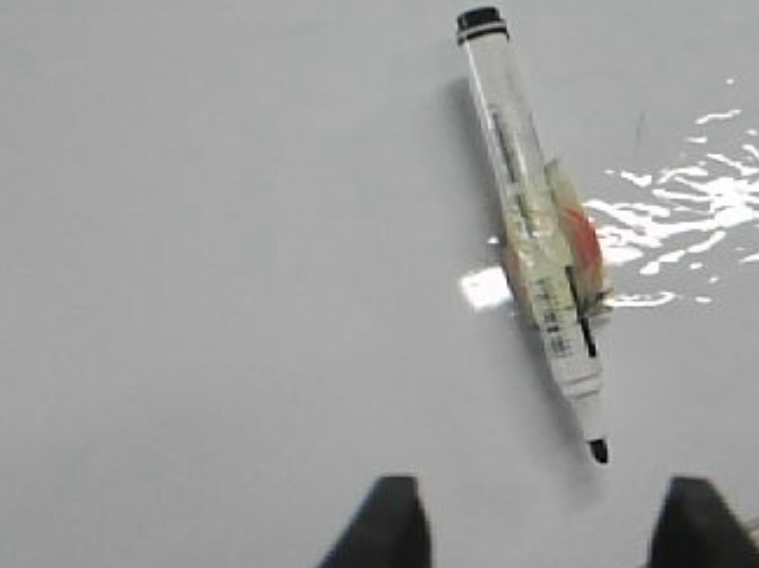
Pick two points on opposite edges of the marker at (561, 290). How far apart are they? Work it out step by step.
True size ≈ 13.6 cm
Edges: (481, 7), (609, 457)
Size in the image = √((609 − 481)² + (457 − 7)²) = 468 px
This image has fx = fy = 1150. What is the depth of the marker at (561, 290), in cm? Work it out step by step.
Depth = focal length × true size ÷ size in the image = 1150 × 13.6 ÷ 468 = 33.4 cm
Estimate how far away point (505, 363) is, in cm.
35.1
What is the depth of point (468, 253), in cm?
35.3
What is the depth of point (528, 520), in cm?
34.9
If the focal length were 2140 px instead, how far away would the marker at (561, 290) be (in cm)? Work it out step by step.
Depth = focal length × true size ÷ size in the image = 2140 × 13.6 ÷ 468 = 62.2 cm
